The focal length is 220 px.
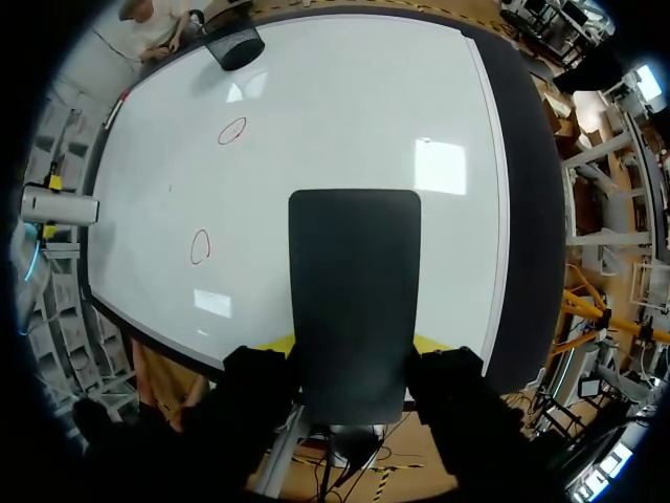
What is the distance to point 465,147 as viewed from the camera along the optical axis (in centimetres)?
21.2

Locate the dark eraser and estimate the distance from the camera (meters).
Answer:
[355, 294], 0.083 meters

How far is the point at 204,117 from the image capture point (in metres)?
0.23

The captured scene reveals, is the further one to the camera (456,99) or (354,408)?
(456,99)

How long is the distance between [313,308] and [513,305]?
0.844 feet

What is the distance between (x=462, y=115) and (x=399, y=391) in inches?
11.49

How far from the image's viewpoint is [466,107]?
21.0cm

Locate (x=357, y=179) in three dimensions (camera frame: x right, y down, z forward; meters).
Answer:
(0.009, -0.075, 0.220)

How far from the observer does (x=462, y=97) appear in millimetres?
210

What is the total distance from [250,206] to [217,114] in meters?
0.17

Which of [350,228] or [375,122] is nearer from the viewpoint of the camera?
[350,228]

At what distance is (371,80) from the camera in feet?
0.71

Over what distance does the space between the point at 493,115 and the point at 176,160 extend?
0.46 metres

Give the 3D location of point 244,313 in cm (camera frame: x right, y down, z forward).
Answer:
(-12.2, 7.2, 23.1)

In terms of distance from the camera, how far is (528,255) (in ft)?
0.69

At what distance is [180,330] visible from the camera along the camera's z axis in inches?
9.39

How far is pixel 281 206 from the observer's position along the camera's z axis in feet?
0.74
